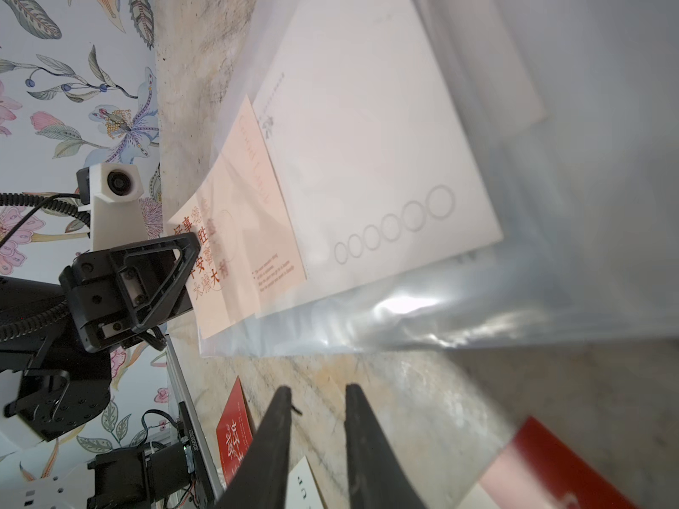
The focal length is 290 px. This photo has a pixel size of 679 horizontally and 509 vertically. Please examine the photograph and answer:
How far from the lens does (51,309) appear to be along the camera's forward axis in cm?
21.0

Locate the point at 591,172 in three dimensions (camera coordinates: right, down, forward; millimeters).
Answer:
(55, -17, 67)

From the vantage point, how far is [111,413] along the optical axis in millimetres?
665

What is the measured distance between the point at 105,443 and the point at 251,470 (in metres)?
0.914

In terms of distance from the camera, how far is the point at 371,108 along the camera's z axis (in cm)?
9.4

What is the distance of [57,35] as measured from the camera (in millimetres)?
452

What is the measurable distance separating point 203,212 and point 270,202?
0.069 meters

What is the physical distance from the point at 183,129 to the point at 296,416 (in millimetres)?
368

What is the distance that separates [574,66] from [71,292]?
27.7cm

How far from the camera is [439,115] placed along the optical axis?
0.267ft

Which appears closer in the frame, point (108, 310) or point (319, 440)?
point (319, 440)

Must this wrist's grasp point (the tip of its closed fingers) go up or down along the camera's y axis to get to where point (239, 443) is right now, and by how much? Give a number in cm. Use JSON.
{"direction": "down", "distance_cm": 12.6}

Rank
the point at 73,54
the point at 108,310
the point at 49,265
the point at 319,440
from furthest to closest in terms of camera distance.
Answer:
the point at 49,265 > the point at 73,54 > the point at 108,310 > the point at 319,440

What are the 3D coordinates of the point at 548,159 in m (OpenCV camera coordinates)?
(0.050, -0.021, 0.072)

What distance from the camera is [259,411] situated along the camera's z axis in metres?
0.239

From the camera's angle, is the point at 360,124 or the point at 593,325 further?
the point at 360,124

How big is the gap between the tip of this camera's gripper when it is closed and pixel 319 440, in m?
0.090

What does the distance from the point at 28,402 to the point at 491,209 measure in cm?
36.6

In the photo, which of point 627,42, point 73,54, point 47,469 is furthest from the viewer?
point 47,469

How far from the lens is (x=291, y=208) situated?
0.141m

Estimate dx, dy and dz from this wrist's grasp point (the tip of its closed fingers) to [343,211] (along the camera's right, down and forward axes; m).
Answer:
(0.008, -0.063, 0.013)

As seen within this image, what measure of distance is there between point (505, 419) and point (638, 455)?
0.026 metres

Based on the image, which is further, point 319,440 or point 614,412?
point 319,440

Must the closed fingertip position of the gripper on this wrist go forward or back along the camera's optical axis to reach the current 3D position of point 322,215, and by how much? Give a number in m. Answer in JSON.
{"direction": "forward", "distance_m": 0.022}

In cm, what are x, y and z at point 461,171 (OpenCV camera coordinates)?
(3.3, -2.1, 8.0)

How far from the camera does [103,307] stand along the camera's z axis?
0.193 metres

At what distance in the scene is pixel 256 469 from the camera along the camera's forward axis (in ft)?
0.205
